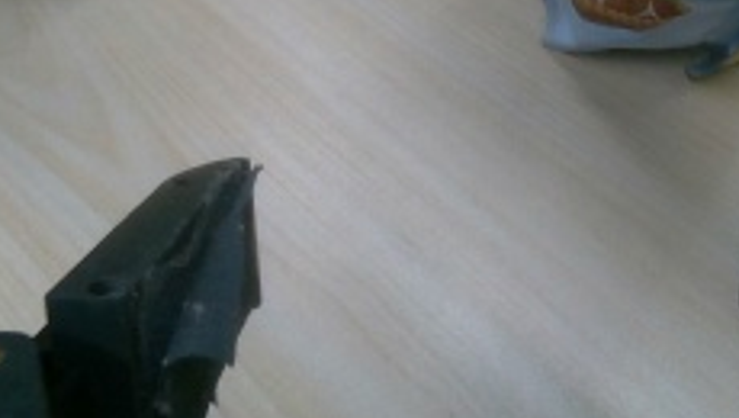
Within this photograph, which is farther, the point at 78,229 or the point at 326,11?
the point at 326,11

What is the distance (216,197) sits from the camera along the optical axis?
0.285 feet

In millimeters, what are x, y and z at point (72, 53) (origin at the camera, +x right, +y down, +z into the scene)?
(-81, -43, 196)

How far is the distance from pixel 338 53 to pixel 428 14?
0.03 meters

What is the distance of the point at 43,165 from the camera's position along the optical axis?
17.7 cm

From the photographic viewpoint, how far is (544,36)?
0.18 m

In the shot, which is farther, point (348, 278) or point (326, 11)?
point (326, 11)

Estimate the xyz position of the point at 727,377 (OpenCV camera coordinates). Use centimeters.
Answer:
(7.3, 3.4, 13.8)

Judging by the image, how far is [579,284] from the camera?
0.15m

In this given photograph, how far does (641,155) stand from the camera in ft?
0.54

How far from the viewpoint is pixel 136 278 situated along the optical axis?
0.07 meters

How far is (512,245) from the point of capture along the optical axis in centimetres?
15.7

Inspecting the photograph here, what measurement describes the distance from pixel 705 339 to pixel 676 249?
0.02m

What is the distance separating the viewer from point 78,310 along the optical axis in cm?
6.7

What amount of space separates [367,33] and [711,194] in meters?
0.10

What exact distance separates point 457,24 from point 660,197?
2.88 inches

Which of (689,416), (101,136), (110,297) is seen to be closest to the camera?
(110,297)

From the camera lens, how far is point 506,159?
0.17 meters

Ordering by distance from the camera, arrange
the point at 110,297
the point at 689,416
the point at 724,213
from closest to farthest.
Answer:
1. the point at 110,297
2. the point at 689,416
3. the point at 724,213

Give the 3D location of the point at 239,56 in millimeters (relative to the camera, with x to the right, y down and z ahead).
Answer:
(-35, -42, 191)

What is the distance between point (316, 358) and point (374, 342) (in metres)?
0.01

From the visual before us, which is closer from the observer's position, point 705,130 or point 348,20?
point 705,130
